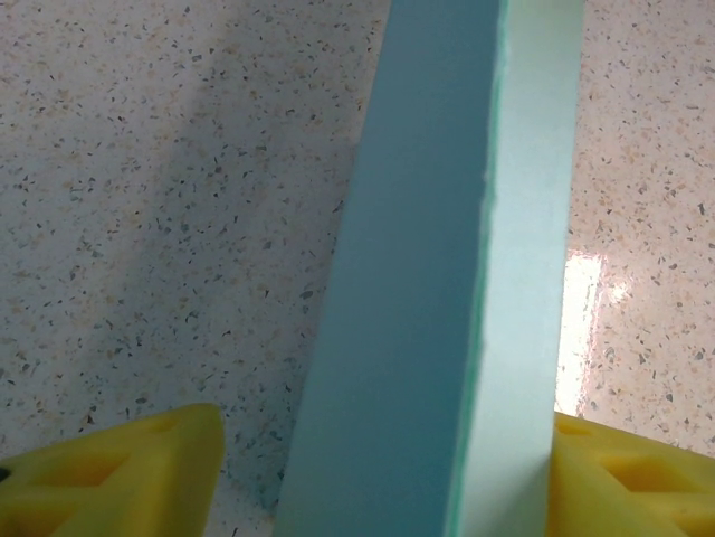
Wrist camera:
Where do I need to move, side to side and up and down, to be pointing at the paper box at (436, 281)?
right 0.012 m, up 0.037 m
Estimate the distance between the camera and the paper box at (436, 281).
about 0.074 m
